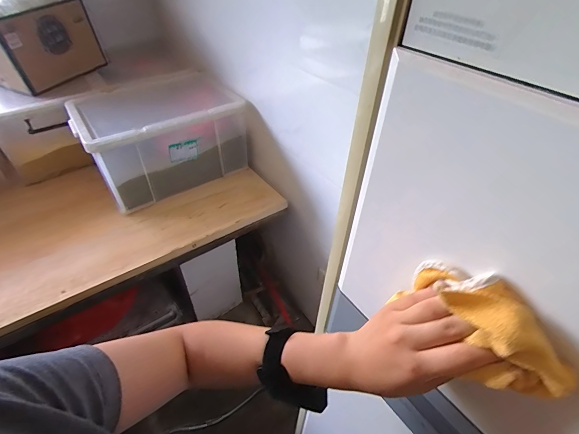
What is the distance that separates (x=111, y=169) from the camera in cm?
110.2

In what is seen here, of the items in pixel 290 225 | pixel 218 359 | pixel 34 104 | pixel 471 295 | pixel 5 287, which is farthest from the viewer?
pixel 290 225

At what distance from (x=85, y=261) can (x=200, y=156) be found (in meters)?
0.563

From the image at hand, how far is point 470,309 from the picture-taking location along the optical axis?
9.02 inches

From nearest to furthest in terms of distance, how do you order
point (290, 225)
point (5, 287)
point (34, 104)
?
point (5, 287)
point (34, 104)
point (290, 225)

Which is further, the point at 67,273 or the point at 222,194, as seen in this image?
the point at 222,194

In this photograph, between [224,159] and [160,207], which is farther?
[224,159]

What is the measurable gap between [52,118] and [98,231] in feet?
1.595

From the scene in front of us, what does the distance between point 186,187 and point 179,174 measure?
76 mm

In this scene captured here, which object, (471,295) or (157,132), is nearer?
(471,295)

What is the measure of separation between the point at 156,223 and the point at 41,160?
0.604 meters

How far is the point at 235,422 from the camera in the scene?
1239 millimetres

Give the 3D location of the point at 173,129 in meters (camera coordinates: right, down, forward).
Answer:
(-0.411, -0.313, 1.137)

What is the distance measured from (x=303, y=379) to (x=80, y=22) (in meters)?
1.827

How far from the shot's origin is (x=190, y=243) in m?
1.122

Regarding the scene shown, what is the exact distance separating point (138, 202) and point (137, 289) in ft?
1.141

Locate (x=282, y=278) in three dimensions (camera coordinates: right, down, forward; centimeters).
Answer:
(-3.7, 33.6, 175.3)

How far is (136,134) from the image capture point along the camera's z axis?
105.3cm

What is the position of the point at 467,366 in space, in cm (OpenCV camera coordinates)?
(13.2, 11.1, 23.8)

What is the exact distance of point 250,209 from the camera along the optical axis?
1264 millimetres

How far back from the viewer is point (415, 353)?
256 mm

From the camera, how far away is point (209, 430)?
1205mm

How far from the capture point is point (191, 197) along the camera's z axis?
1.306 meters
